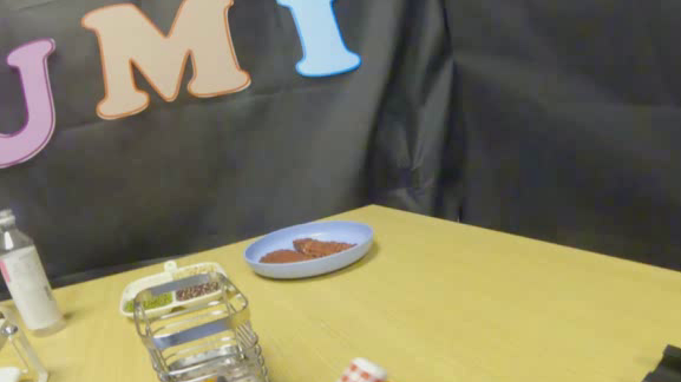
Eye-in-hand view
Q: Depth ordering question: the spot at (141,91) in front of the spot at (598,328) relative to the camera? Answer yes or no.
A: no
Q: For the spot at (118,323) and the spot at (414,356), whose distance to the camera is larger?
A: spot at (118,323)
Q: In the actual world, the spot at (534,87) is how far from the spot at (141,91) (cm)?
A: 96.1
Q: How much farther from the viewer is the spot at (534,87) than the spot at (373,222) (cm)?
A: 18.3
